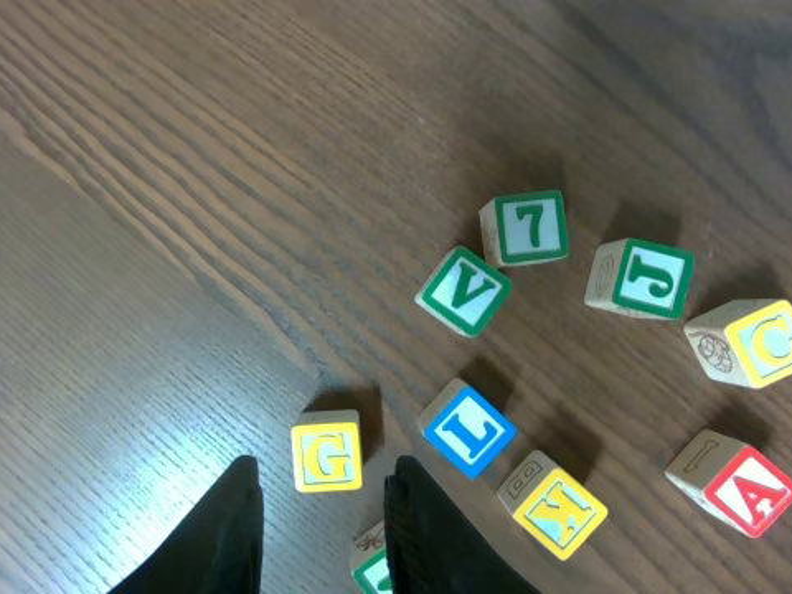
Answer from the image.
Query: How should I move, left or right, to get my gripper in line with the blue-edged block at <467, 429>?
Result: I'm going with right.
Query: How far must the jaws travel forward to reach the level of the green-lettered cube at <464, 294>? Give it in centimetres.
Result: Estimated 14.2 cm.
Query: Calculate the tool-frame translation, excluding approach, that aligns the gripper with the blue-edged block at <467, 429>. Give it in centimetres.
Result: The in-plane displacement from the gripper axis to the blue-edged block at <467, 429> amounts to 6.6 cm to the right and 8.3 cm down.
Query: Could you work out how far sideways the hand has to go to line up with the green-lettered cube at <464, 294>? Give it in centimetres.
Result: It's 6.4 cm to the right.
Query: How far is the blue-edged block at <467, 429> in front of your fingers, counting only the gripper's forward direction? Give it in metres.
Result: Close to 0.115 m.
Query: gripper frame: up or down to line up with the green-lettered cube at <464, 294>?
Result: It's down in the gripper's frame.
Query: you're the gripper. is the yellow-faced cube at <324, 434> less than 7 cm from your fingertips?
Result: No.
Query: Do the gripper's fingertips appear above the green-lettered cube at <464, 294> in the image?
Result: No.
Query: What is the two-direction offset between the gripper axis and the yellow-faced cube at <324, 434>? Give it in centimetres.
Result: It's 0.3 cm to the right and 8.8 cm down.
